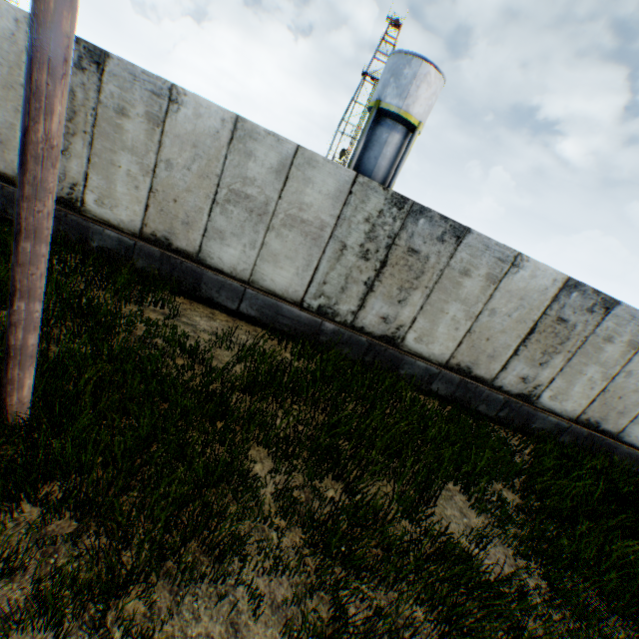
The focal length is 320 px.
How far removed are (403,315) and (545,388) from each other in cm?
399

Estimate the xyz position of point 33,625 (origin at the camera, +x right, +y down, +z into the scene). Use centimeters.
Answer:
(-186, 198, 207)

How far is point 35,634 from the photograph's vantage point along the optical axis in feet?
6.88

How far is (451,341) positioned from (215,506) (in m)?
5.98

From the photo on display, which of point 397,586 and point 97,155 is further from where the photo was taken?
point 97,155

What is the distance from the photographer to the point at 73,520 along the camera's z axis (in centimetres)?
271

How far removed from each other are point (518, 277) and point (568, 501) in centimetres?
429

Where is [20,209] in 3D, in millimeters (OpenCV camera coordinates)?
(-2131, -786, 2277)

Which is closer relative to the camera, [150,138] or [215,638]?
[215,638]

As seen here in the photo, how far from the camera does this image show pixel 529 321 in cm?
706

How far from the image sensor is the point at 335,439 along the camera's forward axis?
413 cm

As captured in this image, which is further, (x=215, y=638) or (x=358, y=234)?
(x=358, y=234)

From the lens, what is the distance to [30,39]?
6.31ft

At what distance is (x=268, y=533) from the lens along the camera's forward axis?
130 inches

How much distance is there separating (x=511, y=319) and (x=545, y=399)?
241 cm

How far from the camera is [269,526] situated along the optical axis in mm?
3328

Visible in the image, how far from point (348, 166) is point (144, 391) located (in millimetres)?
21988

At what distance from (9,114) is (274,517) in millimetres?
8354

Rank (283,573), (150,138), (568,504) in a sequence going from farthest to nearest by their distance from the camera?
(150,138) > (568,504) > (283,573)

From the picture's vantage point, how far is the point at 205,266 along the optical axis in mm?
6859

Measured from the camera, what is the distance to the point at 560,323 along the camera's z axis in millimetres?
7051

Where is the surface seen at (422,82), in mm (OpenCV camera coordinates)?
(6454, -14809, 19953)

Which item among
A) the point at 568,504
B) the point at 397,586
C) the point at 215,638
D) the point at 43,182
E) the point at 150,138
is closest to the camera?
the point at 43,182
